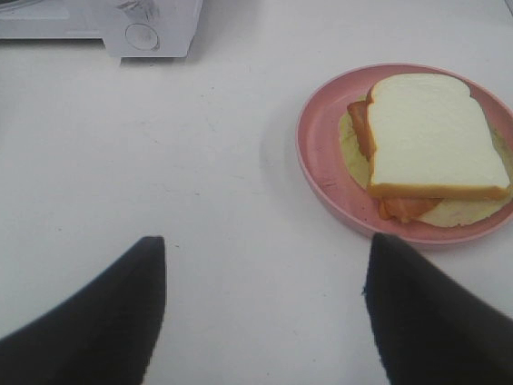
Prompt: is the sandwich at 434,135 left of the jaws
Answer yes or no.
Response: No.

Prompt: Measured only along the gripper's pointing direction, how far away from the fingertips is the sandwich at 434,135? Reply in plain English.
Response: 10.3 in ahead.

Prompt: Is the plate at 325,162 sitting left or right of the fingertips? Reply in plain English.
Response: Right!

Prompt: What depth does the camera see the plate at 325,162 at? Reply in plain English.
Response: It's 16.8 in away.

